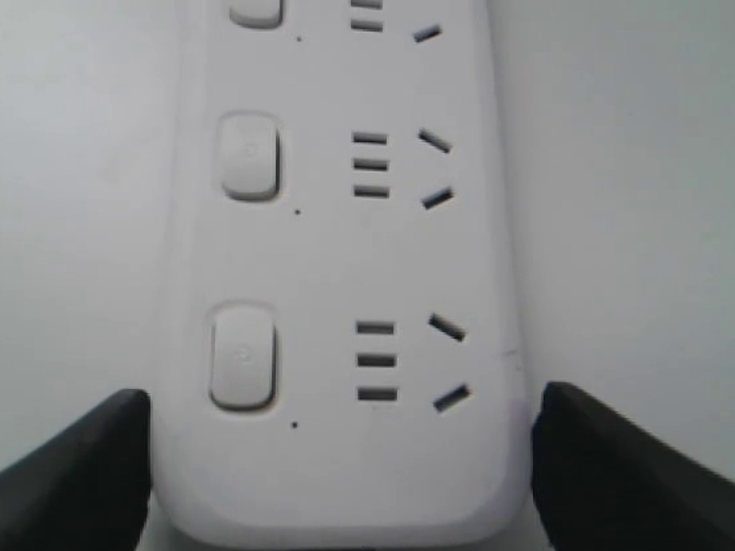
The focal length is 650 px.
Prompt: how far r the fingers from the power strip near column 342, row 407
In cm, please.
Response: 1.0 centimeters.

